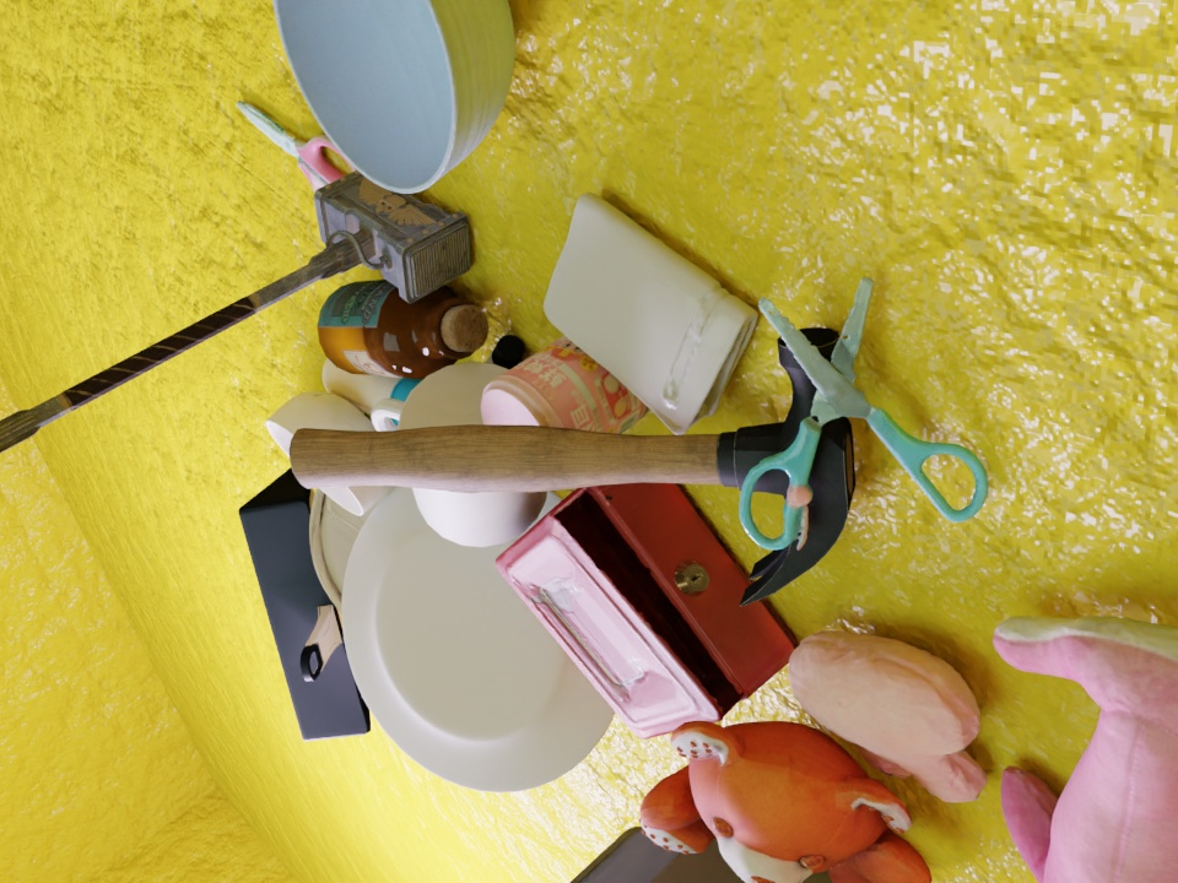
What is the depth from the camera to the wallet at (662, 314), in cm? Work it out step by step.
Opposite edges: (560, 253), (728, 381)
Actual size across the line of sight ≈ 11.0 cm
Apparent size = √((728 − 560)² + (381 − 253)²) = 211 px
Focal length ≈ 1130 px
Depth = focal length × actual size / apparent size = 1130 × 11.0 / 211 = 58.9 cm
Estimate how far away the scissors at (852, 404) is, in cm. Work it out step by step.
Opposite edges: (766, 299), (768, 550)
Actual size across the line of sight ≈ 10.9 cm
Apparent size = √((768 − 766)² + (550 − 299)²) = 251 px
Depth = focal length × actual size / apparent size = 1130 × 10.9 / 251 = 49.1 cm
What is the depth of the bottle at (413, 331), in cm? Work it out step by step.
Opposite edges: (318, 320), (487, 337)
Actual size across the line of sight ≈ 11.4 cm
Apparent size = √((487 − 318)² + (337 − 320)²) = 170 px
Depth = focal length × actual size / apparent size = 1130 × 11.4 / 170 = 75.8 cm
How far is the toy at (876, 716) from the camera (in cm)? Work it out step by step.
Opposite edges: (788, 676), (986, 775)
Actual size across the line of sight ≈ 11.4 cm
Apparent size = √((986 − 788)² + (775 − 676)²) = 221 px
Depth = focal length × actual size / apparent size = 1130 × 11.4 / 221 = 58.3 cm
